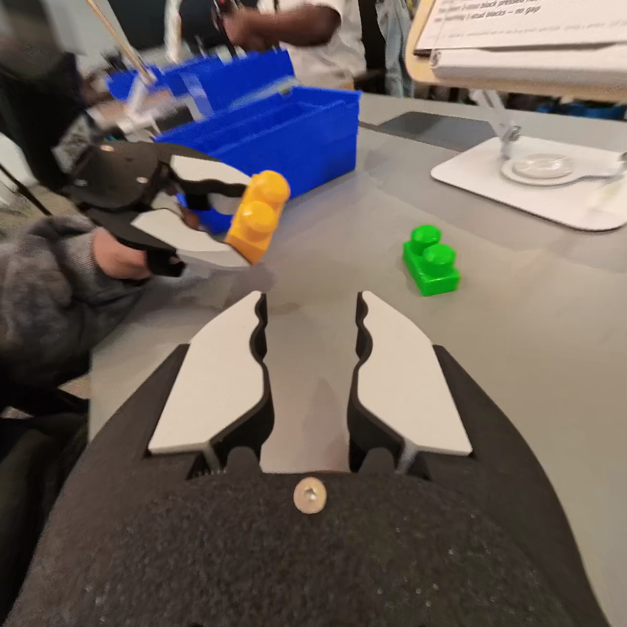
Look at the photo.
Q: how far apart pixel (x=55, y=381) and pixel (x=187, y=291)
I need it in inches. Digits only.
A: 7.2
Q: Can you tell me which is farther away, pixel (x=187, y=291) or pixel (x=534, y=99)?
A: pixel (x=534, y=99)
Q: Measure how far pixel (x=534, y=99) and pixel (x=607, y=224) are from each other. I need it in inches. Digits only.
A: 81.3
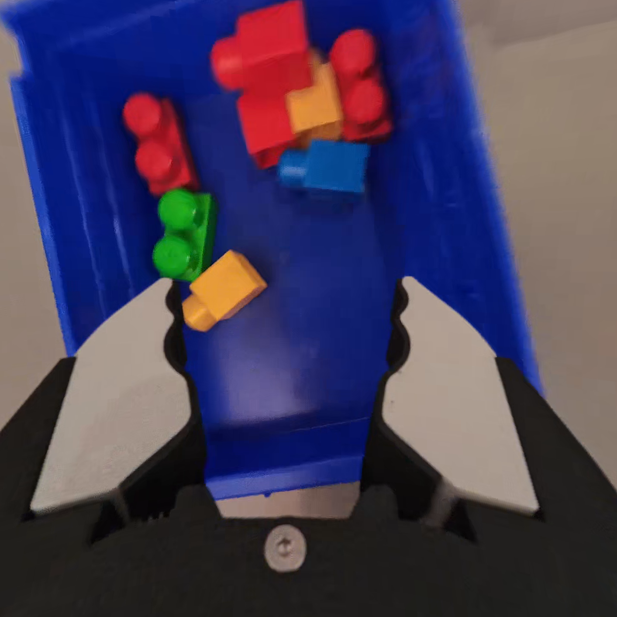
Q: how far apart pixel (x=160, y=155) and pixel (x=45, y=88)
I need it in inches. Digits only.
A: 2.6
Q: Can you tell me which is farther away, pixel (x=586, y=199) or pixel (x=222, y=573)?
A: pixel (x=586, y=199)
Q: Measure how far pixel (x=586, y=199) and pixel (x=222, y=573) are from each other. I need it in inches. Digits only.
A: 12.0
